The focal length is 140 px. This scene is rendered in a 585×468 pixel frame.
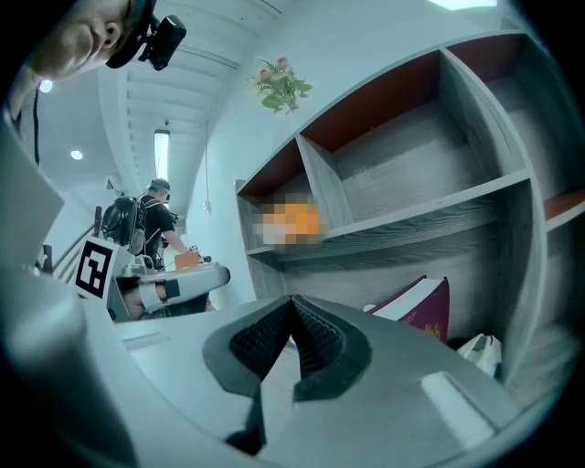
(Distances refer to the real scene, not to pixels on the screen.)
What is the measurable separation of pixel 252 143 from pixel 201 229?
1.531 m

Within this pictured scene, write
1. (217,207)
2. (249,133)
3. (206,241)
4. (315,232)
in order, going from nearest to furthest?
(315,232), (249,133), (217,207), (206,241)

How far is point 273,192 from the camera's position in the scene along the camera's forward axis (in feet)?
1.681

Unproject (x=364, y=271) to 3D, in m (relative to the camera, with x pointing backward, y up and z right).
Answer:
(-0.301, -0.097, 0.169)

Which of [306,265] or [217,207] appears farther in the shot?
[217,207]

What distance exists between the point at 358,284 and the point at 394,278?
0.290 feet

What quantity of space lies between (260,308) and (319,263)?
33.1cm

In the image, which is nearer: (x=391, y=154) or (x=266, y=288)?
(x=391, y=154)

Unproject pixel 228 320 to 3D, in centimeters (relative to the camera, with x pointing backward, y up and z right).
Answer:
(-6.3, -4.8, -3.5)

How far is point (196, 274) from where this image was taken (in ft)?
0.438

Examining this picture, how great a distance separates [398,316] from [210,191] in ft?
5.052

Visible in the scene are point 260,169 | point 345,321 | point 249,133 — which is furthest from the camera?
point 249,133

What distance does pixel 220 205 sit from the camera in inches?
40.74

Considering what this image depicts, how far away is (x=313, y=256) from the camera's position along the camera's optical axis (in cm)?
39.9

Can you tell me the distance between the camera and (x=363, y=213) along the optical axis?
0.986 feet

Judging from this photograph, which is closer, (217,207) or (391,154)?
(391,154)

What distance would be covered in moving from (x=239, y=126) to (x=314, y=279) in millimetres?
964

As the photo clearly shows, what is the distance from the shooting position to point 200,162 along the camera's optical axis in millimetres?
1610

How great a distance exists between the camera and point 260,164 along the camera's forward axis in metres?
0.596

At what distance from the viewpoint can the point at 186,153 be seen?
1636 mm

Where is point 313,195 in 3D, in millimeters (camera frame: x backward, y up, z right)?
(-235, 63, 36)

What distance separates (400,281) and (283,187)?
1.443 feet

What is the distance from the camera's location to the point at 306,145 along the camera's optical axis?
24.8 centimetres
